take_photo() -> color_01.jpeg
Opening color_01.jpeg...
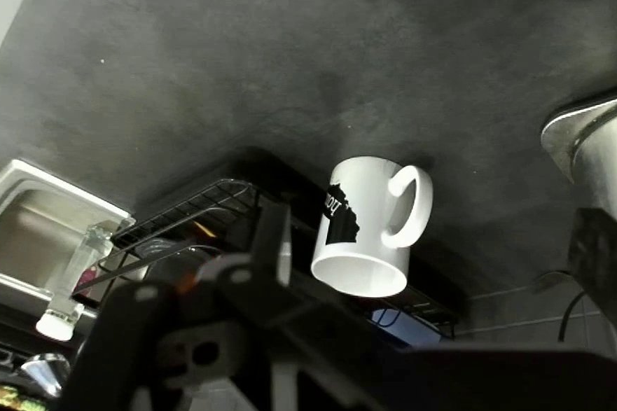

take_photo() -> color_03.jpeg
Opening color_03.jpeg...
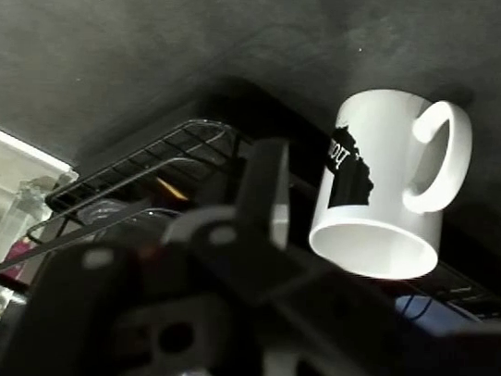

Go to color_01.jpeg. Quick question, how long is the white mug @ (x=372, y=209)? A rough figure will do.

13 centimeters, roughly.

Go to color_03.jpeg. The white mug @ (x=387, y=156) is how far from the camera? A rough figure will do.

About 45 centimeters from the camera.

